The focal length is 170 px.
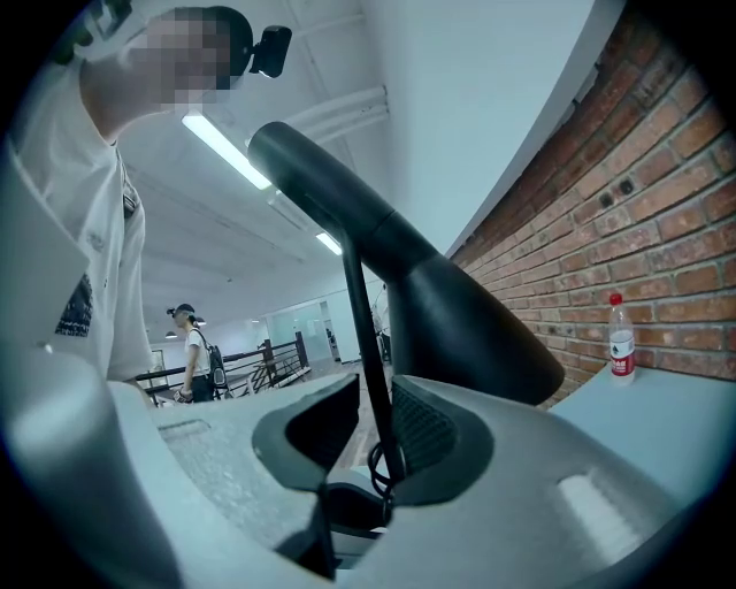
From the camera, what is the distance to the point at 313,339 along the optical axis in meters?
5.29

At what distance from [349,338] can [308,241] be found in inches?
114.64

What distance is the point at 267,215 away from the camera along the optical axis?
2.86m

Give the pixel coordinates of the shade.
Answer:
(449, 305)

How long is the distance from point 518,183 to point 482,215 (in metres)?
0.23

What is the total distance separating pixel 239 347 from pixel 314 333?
2637 mm

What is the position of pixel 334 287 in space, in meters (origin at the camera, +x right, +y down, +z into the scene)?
(-1.070, -0.118, 5.019)

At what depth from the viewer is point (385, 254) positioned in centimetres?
12.0

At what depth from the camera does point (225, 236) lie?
9.441 feet

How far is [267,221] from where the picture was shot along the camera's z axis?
9.917ft

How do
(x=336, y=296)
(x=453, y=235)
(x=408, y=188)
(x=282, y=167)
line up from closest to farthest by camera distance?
(x=282, y=167)
(x=453, y=235)
(x=408, y=188)
(x=336, y=296)

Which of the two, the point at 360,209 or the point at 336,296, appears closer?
the point at 360,209

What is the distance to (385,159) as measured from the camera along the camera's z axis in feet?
6.56

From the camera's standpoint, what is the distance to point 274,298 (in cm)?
520.4

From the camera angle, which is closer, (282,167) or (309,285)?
(282,167)

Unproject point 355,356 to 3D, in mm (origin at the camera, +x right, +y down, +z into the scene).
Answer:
(-418, 1861, 4773)

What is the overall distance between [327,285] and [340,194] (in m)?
5.10

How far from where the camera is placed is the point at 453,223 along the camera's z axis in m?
0.93
